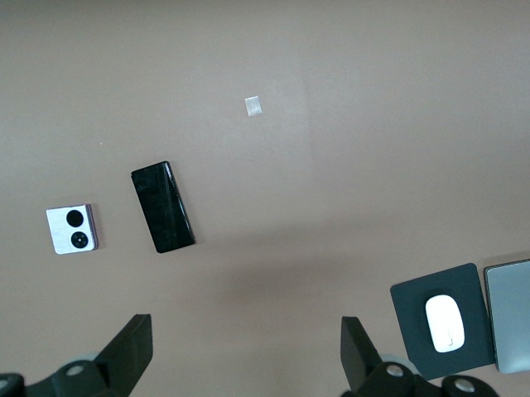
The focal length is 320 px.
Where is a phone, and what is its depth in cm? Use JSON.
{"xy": [155, 184], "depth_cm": 56.8}
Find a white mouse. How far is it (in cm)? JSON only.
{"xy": [445, 326], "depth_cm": 57.6}
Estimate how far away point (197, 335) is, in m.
0.610
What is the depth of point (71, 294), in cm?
60.5
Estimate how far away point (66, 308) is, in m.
0.609
